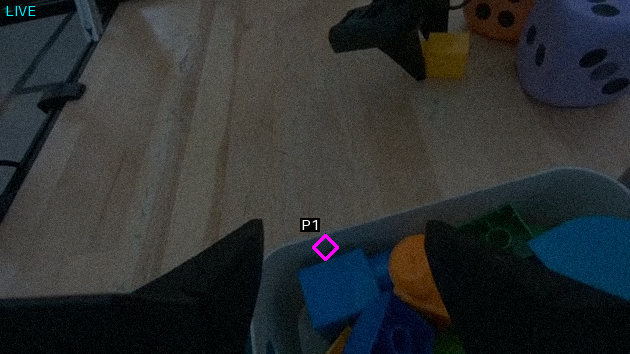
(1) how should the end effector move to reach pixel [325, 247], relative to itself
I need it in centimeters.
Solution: left by 0.6, down by 4.0, forward by 5.4
